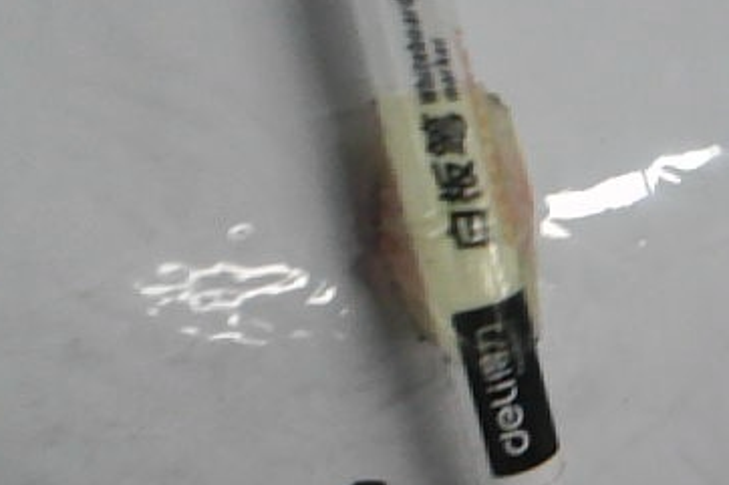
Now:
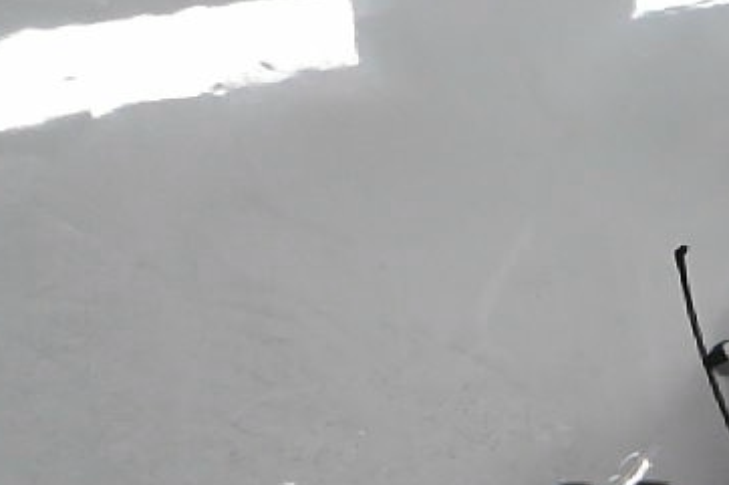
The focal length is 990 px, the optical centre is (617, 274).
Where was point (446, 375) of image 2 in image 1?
hidden
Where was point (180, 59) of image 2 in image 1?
out of view
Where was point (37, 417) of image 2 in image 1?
out of view
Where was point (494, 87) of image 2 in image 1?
out of view
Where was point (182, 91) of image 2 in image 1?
out of view
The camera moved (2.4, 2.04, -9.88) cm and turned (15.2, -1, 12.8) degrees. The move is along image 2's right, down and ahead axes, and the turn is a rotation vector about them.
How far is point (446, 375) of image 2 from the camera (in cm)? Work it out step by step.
In image 1: hidden, so can't triangulate
Depth: about 27.5 cm
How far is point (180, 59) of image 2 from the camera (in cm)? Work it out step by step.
In image 1: out of view, so can't triangulate
Depth: about 25.5 cm
